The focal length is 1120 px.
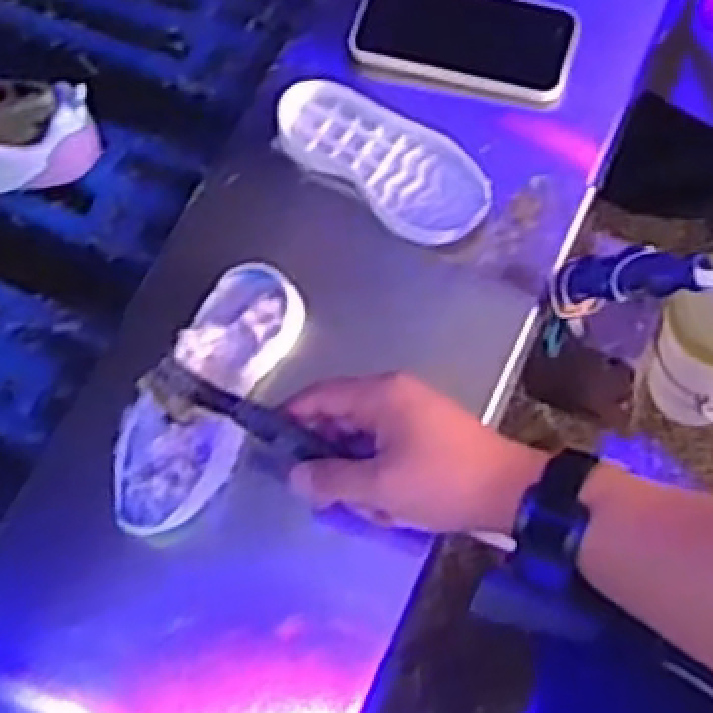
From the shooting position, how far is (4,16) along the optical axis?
0.93 metres

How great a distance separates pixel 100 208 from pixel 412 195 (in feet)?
0.80

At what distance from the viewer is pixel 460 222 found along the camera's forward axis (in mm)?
722

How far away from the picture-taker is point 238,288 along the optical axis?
2.340 feet

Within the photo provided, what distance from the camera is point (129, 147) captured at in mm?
857

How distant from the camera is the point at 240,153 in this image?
775mm

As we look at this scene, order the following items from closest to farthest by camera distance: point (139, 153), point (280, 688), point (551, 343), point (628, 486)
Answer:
point (628, 486), point (280, 688), point (551, 343), point (139, 153)

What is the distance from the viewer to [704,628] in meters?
0.54

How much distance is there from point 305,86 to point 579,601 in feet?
1.31

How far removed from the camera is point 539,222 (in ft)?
2.36

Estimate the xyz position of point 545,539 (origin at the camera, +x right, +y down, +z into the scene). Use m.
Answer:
(0.100, 0.096, 0.585)

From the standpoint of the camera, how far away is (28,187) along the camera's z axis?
2.749 ft

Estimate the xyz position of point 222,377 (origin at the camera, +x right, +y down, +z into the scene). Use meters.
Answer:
(-0.079, 0.012, 0.690)

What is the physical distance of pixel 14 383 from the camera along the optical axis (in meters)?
0.80

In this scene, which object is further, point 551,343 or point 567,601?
point 551,343

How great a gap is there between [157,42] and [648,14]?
38.2 centimetres

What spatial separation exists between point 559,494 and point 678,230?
85.1 centimetres

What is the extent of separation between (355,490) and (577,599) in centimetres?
13.1

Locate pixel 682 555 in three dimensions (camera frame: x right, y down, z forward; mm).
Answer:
(161, 99, 545)

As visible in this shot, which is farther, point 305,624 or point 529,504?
point 305,624

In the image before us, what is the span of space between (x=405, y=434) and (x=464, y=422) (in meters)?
0.03

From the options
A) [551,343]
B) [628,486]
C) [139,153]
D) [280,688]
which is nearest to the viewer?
[628,486]

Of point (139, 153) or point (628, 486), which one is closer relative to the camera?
point (628, 486)
